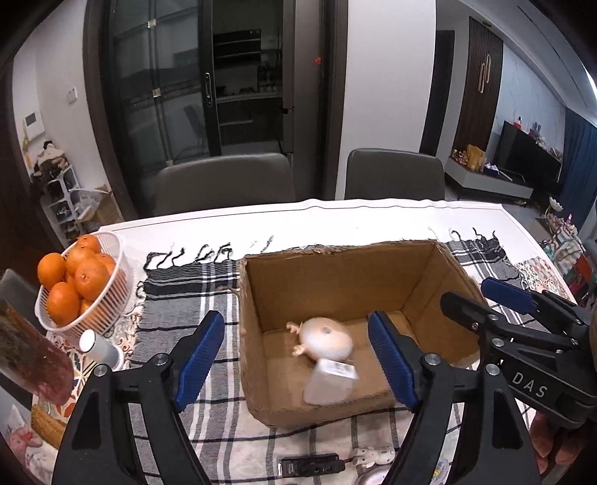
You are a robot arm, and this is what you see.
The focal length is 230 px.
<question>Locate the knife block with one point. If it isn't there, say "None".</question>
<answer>None</answer>
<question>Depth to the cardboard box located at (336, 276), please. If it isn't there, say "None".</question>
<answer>24.8cm.</answer>
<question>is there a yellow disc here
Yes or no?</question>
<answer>No.</answer>
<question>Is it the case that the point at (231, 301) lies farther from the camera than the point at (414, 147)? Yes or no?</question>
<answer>No.</answer>
